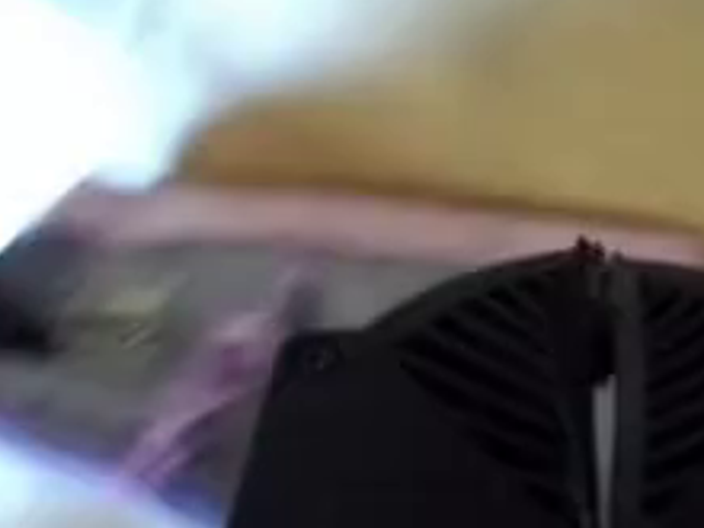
What's the 3D distance the spot at pixel 689,315 to the spot at pixel 443,315 in centimetres? Roughly 3.4cm
Distance between the spot at pixel 289,91 and the spot at pixel 360,452 please
(in centimetres) Roughly 22.3cm
I need to know which of the spot at pixel 289,91 and the spot at pixel 689,315 is farther from the camera. The spot at pixel 289,91
How far away from the viewer does the spot at pixel 360,452 sit in centimetres? Roughly 13.5cm
Determine whether the spot at pixel 308,488 is positioned at a distance of less than 20cm from the camera. True or false? True
